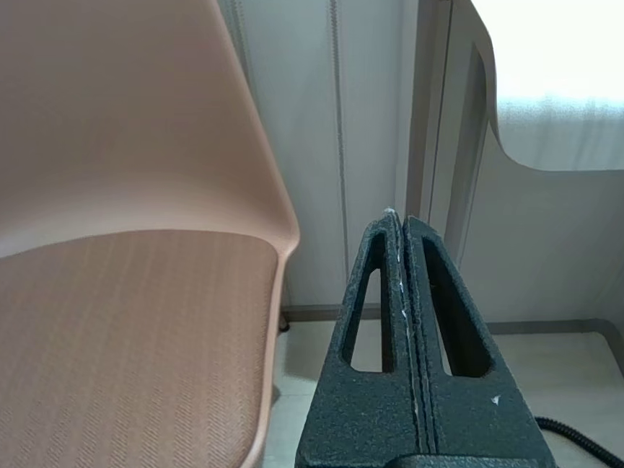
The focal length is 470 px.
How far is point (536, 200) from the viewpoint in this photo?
0.734 metres

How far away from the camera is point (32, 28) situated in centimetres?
46.9

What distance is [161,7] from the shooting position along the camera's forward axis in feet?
1.512

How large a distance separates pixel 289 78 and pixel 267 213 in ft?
0.571

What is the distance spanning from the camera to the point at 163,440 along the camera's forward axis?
401mm

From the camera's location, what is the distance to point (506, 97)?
10.40 inches

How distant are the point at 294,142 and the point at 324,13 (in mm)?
195

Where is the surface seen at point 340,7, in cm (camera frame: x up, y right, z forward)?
(25.7, 3.4, 53.9)

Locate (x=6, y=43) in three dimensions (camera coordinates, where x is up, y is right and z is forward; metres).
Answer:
(0.179, -0.286, 0.475)

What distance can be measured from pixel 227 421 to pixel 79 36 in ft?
1.263

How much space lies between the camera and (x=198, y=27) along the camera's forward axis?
471mm

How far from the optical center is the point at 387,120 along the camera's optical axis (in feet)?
2.131

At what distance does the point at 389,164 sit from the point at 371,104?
0.361 feet

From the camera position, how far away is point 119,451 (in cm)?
40.0

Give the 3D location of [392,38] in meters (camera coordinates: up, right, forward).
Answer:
(0.237, 0.098, 0.568)

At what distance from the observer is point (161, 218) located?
0.622 m
